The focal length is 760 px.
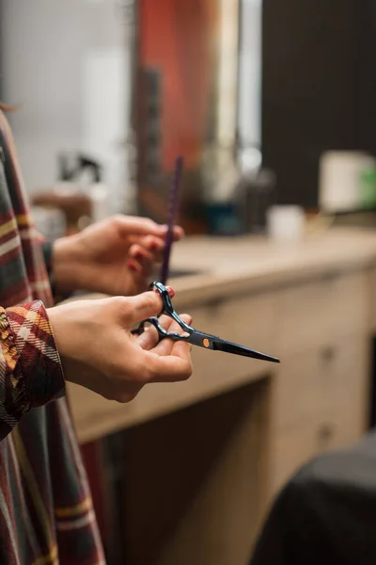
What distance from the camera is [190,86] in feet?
7.42

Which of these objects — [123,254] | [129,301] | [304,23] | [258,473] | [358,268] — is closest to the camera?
[129,301]

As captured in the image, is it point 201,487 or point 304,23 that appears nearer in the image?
point 201,487

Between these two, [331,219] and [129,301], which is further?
[331,219]

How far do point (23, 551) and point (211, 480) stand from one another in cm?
108

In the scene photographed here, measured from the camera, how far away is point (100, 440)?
6.48 feet

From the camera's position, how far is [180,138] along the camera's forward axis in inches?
87.8

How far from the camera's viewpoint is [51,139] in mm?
3080

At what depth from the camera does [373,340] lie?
2275 millimetres

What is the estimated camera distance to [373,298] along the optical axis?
2.20 m

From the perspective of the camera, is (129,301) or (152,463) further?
(152,463)

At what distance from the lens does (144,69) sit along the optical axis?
204 cm

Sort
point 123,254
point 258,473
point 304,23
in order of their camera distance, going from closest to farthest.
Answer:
point 123,254, point 258,473, point 304,23

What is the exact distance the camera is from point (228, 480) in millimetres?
1768

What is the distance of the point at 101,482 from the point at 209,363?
27.0 inches

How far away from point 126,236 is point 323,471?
42cm

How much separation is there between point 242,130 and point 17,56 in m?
1.17

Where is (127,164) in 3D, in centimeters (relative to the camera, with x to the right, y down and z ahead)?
(-16, -32, 207)

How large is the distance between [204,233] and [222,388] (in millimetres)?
894

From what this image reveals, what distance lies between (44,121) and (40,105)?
7cm

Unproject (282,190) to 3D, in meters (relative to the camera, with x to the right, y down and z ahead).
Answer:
(0.33, -0.32, 2.69)

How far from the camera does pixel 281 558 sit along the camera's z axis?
3.50 feet

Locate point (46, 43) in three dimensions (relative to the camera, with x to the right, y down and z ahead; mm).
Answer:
(-587, -989, 3154)
